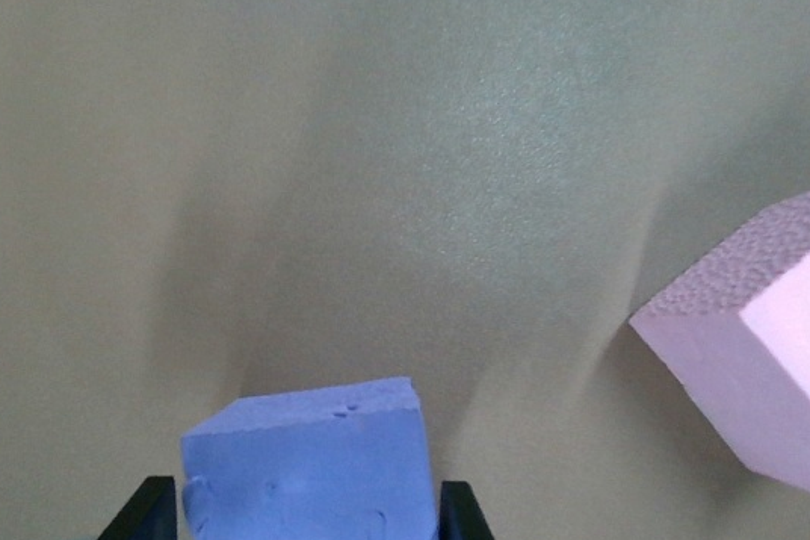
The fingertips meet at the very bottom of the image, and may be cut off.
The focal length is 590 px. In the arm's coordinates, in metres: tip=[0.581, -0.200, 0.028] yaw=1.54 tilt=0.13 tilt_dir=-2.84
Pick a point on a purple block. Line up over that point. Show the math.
Purple block: pixel (310, 515)
Spot straight below the gripper: (308, 521)
Error right in the image ~ 0.004 m
Error up in the image ~ 0.010 m
Image right, in the arm's axes = (cos(yaw), sin(yaw)) = (cos(1.54), sin(1.54)) = (0.031, 1.000)
Image up, in the arm's axes = (-sin(yaw), cos(yaw)) = (-1.000, 0.031)
Move = error right * image right + error up * image up = 0.004 * (0.031, 1.000) + 0.010 * (-1.000, 0.031) = (-0.010, 0.004) m
New position = tip + move = (0.581, -0.200) + (-0.010, 0.004) = (0.571, -0.196) m
Length of the move = sqrt((-0.010)**2 + 0.004**2) = 0.011 m
Lined up to begin with (within 0.02 m)? 0.011 < 0.02, so yes
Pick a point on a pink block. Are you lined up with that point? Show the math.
Pink block: pixel (754, 368)
Spot straight below the gripper: (308, 521)
Error right in the image ~ 0.114 m
Error up in the image ~ 0.043 m
Image right, in the arm's axes = (cos(yaw), sin(yaw)) = (cos(1.54), sin(1.54)) = (0.031, 1.000)
Image up, in the arm's axes = (-sin(yaw), cos(yaw)) = (-1.000, 0.031)
Move = error right * image right + error up * image up = 0.114 * (0.031, 1.000) + 0.043 * (-1.000, 0.031) = (-0.039, 0.115) m
New position = tip + move = (0.581, -0.200) + (-0.039, 0.115) = (0.542, -0.085) m
Length of the move = sqrt((-0.039)**2 + 0.115**2) = 0.121 m
Lined up (within 0.02 m)? 0.121 >= 0.02, so no
